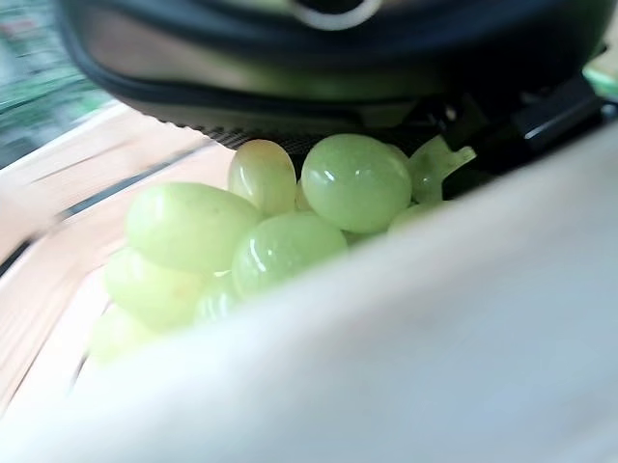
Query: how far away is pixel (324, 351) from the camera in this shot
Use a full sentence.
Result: Along the camera's viewing axis, pixel (324, 351) is 0.064 m out.
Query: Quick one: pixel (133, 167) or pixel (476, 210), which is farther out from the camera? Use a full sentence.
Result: Of pixel (476, 210) and pixel (133, 167), the more remote from the camera is pixel (133, 167).
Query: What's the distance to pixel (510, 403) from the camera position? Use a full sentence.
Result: Seen from the camera, pixel (510, 403) lies at a depth of 0.062 m.
